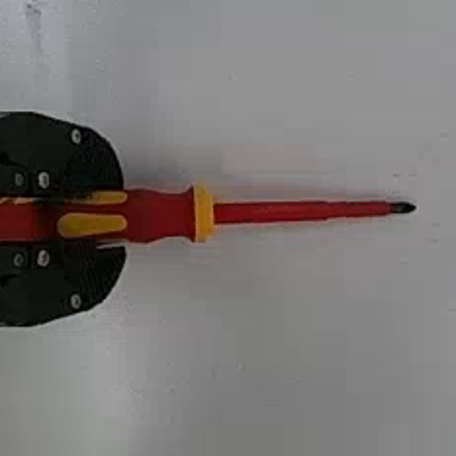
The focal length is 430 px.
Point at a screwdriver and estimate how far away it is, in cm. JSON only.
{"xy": [139, 216], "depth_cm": 17.1}
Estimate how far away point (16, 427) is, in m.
0.22
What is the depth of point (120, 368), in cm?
21.4
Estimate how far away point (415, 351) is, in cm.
22.6
